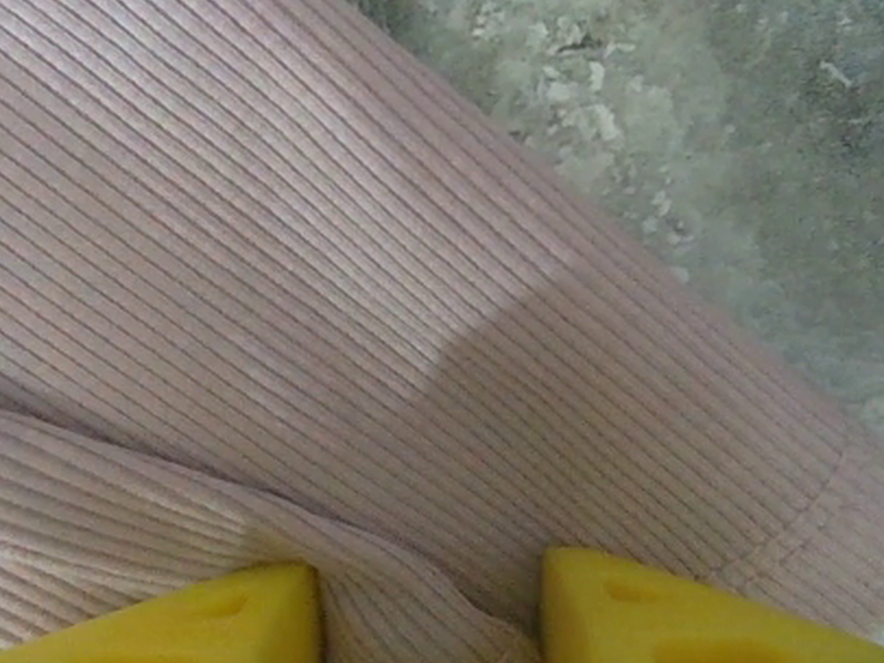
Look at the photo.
[request] You're trying to reach the ribbed pink cloth at pixel (x=156, y=286). Move left or right? Tell me briefly.
[reply] Looks like left.
